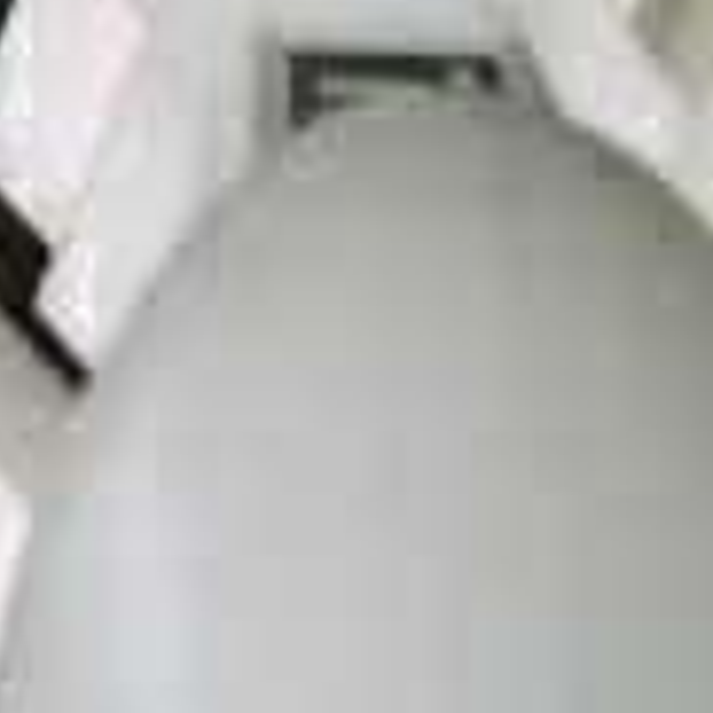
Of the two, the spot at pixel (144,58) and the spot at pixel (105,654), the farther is the spot at pixel (144,58).
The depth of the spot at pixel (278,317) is 7 cm.
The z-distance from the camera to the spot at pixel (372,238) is 7 cm.
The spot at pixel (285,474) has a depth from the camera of 6 cm.
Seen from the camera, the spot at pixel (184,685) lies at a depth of 6 cm.
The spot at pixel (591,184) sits 7 cm from the camera.
